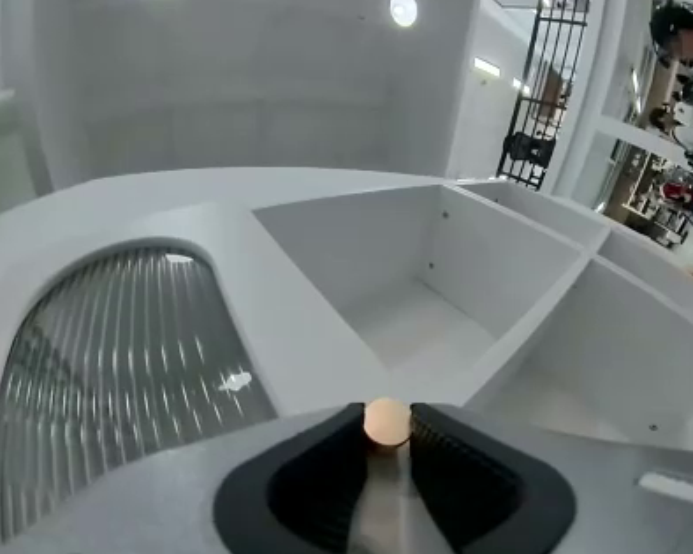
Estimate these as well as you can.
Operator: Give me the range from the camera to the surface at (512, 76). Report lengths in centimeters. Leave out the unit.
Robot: 417.5
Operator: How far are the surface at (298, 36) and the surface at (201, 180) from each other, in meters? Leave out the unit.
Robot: 3.921
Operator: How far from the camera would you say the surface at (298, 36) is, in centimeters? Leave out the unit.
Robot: 340.7
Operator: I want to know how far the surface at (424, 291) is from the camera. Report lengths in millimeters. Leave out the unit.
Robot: 610
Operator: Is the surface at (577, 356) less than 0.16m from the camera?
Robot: No.
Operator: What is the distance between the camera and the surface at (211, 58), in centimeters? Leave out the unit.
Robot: 315.2
